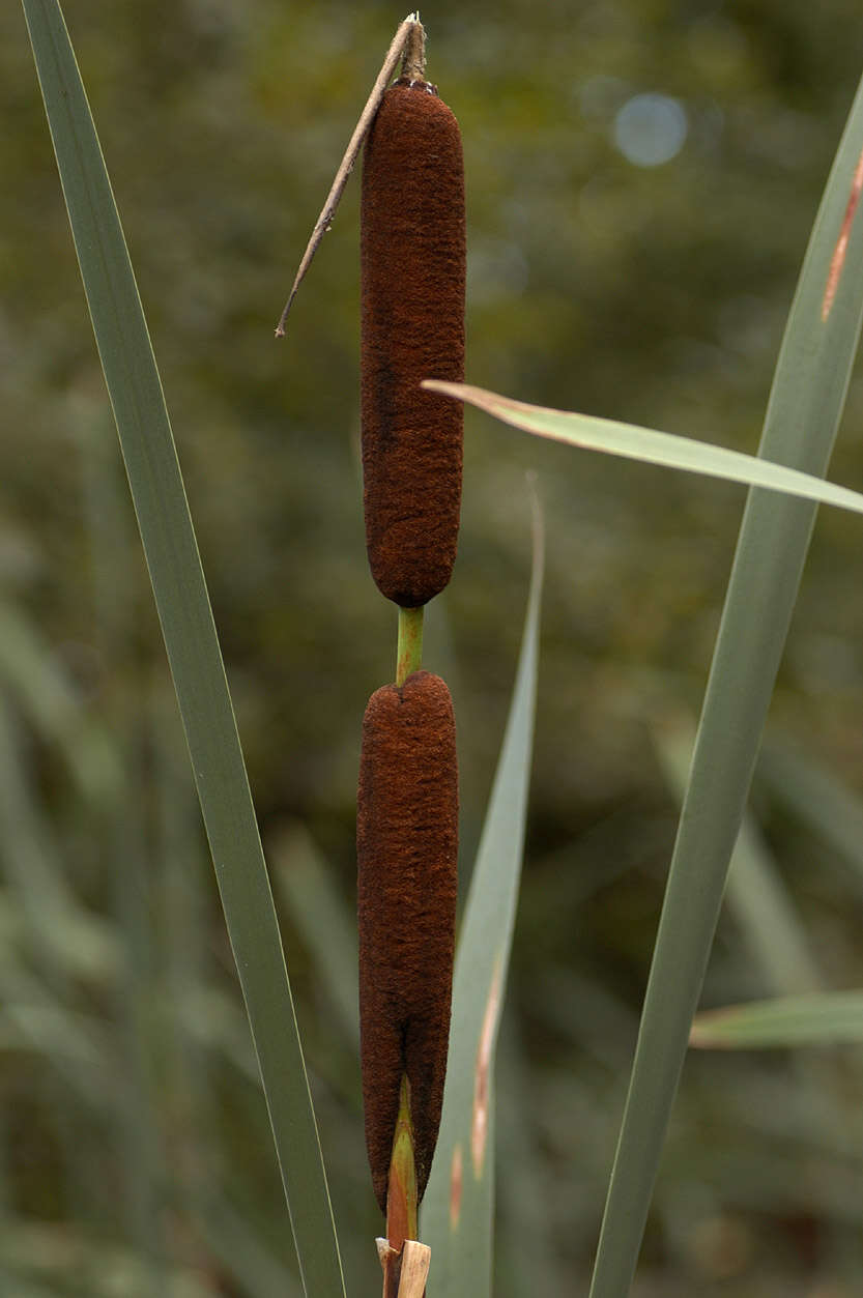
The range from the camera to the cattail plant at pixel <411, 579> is 52.3 centimeters.
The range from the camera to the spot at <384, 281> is 51.5 centimeters.
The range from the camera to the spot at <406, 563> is 52.1 centimeters.
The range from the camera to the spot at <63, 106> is 49.2 centimeters.
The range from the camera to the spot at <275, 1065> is 50.7 centimeters.
